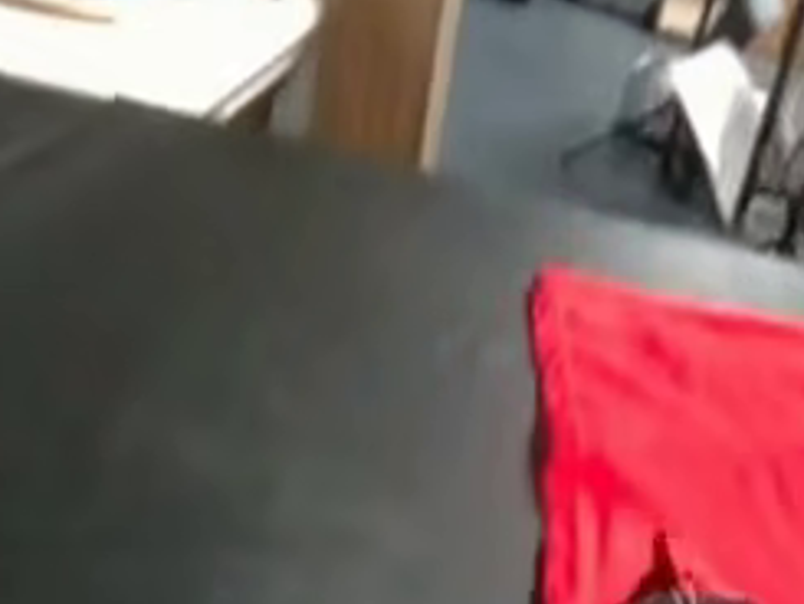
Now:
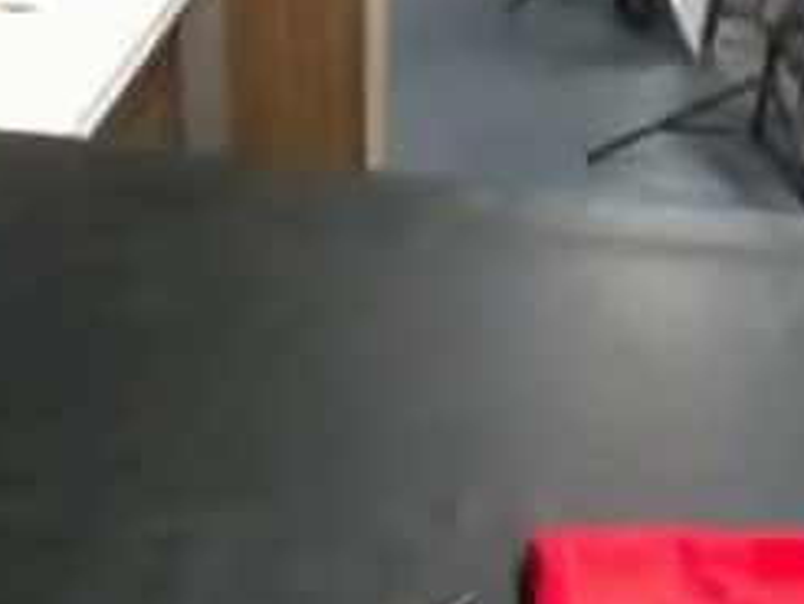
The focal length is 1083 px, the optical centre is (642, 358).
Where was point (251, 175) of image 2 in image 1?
[323, 157]
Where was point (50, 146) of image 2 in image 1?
[184, 123]
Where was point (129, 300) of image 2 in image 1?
[226, 206]
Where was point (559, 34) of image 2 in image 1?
[604, 188]
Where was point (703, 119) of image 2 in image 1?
hidden
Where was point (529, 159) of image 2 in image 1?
hidden
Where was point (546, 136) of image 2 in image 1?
hidden
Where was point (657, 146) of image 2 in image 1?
hidden
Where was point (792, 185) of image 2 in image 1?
hidden
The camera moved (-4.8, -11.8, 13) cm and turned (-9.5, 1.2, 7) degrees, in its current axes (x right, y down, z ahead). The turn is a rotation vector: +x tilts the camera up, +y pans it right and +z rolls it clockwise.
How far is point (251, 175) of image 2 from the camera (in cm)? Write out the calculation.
In image 1: (323, 157)
Lens distortion: small
Corrected for the turn = (323, 157) rotated by (9.5, -1.2, -7) degrees = (249, 7)
Shift in y = 7 - 175 = -168 px
Pixels from centre = 7 - 358 = -351 px
Depth = (focal length * move down - pixels from centre * move ahead) / shift = (1083 * (-11.8) - (-351) * 13) / (-168) = (-12779.4 - (-4563)) / (-168) = -8216.4 / (-168) = 48.9 cm
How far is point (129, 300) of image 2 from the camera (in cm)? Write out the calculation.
In image 1: (226, 206)
Lens distortion: small
Corrected for the turn = (226, 206) rotated by (9.5, -1.2, -7) degrees = (158, 72)
Shift in y = 72 - 300 = -228 px
Pixels from centre = 72 - 358 = -286 px
Depth = (focal length * move down - pixels from centre * move ahead) / shift = (1083 * (-11.8) - (-286) * 13) / (-228) = (-12779.4 - (-3718)) / (-228) = -9061.4 / (-228) = 39.7 cm
